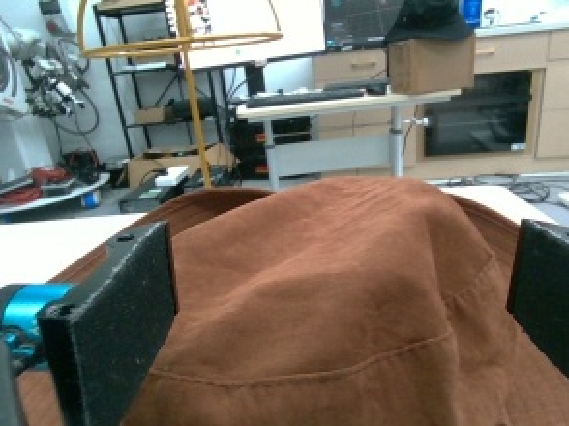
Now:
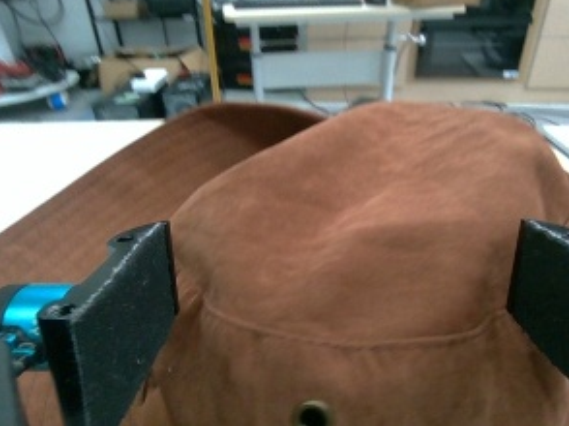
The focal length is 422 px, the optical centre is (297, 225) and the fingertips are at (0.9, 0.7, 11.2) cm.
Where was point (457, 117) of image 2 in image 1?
[382, 186]
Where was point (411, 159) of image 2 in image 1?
[333, 225]
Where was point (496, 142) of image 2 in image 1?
[399, 204]
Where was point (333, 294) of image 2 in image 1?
[223, 340]
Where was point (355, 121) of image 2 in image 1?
[291, 195]
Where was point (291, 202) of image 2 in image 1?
[211, 266]
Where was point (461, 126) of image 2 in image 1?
[380, 194]
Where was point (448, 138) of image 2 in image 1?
[367, 205]
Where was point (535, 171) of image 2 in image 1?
[426, 227]
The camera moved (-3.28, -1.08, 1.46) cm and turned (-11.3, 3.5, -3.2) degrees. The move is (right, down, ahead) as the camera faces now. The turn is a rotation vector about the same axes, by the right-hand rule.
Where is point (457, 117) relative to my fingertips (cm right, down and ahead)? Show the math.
In image 1: (382, 186)
Lens distortion: small
Corrected for the turn = (382, 186) rotated by (11.3, -3.5, 3.2) degrees = (363, 105)
Disparity in x = 363 - 457 = -94 px
Pixels from centre = 363 - 297 = 66 px
Depth = (focal length * move right - pixels from centre * move ahead) / disparity = (422 * (-3.28) - 66 * 1.46) / (-94) = (-1384.16 - 96.36) / (-94) = -1480.52 / (-94) = 15.8 cm
Right of the camera = (x - centre x) * depth / focal length = (457 - 297) * 15.8 / 422 = 6.0 cm
Down from the camera = (y - centre y) * depth / focal length = (117 - 225) * 15.8 / 422 = -4.0 cm
Offset = (right, down, depth) - fingertips = (6.0, -4.0, 15.8) - (0.9, 0.7, 11.2) = (5.1, -4.7, 4.6) cm
Is that point where the fingertips would close? no
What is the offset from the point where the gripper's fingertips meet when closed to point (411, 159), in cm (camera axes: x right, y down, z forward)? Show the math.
In image 1: (333, 225)
Lens distortion: small
Corrected for the turn = (333, 225) rotated by (11.3, -3.5, 3.2) degrees = (310, 142)
Disparity in x = 310 - 411 = -101 px
Pixels from centre = 310 - 297 = 13 px
Depth = (focal length * move right - pixels from centre * move ahead) / disparity = (422 * (-3.28) - 13 * 1.46) / (-101) = (-1384.16 - 18.98) / (-101) = -1403.14 / (-101) = 13.9 cm
Right of the camera = (x - centre x) * depth / focal length = (411 - 297) * 13.9 / 422 = 3.8 cm
Down from the camera = (y - centre y) * depth / focal length = (159 - 225) * 13.9 / 422 = -2.2 cm
Offset = (right, down, depth) - fingertips = (3.8, -2.2, 13.9) - (0.9, 0.7, 11.2) = (2.9, -2.9, 2.7) cm
Is that point where the fingertips would close? no
